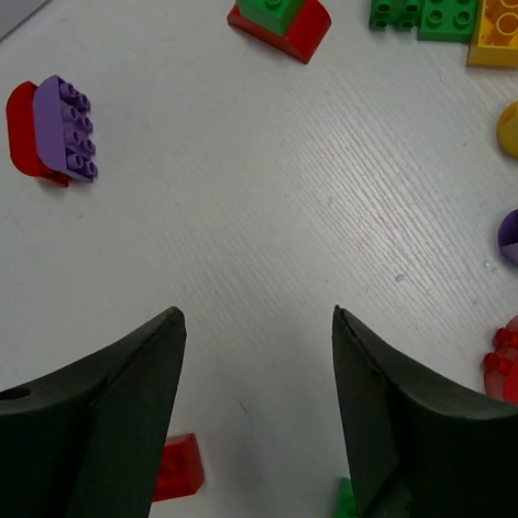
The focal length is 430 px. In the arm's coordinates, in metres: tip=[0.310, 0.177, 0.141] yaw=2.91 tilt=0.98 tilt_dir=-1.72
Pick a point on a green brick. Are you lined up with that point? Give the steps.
Green brick: at (448, 21)
Going straight down, the gripper lands at: (290, 313)
Offset right in the image ≈ 0.098 m
Offset up in the image ≈ 0.178 m
Image right, in the arm's axes = (cos(yaw), sin(yaw)) = (cos(2.91), sin(2.91)) = (-0.973, 0.230)
Image up, in the arm's axes = (-sin(yaw), cos(yaw)) = (-0.230, -0.973)
Move = offset right * image right + offset up * image up = 0.098 * (-0.973, 0.230) + 0.178 * (-0.230, -0.973) = (-0.136, -0.151) m
Goal = tip + move = (0.310, 0.177) + (-0.136, -0.151) = (0.174, 0.026) m
Length of the move = sqrt((-0.136)^2 + (-0.151)^2) = 0.203 m
Lined up (within 0.02 m)? 0.203 >= 0.02, so no
